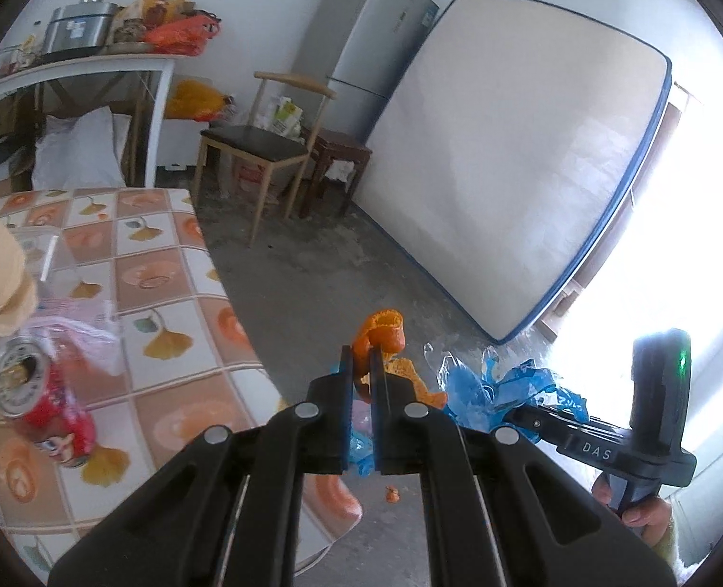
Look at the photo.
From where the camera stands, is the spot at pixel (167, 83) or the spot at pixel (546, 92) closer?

the spot at pixel (167, 83)

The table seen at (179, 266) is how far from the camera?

12.5 inches

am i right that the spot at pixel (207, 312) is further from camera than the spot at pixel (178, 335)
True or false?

true

